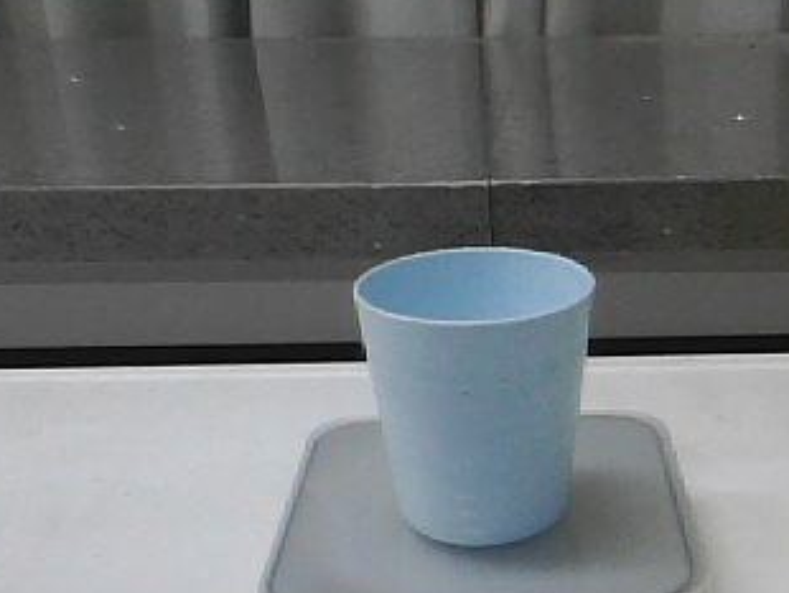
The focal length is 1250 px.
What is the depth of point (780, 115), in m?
1.242
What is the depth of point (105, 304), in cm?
66.5
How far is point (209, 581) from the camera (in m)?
0.465
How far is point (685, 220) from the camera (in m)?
0.633
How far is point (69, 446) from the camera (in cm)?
57.8
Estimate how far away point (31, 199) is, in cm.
62.8
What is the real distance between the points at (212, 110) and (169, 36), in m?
0.119
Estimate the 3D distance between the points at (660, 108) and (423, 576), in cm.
97.3
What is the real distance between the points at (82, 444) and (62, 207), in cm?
13.2
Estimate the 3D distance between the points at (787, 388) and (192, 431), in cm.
29.1
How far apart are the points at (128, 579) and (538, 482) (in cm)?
17.3
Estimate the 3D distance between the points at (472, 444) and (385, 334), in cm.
4.2
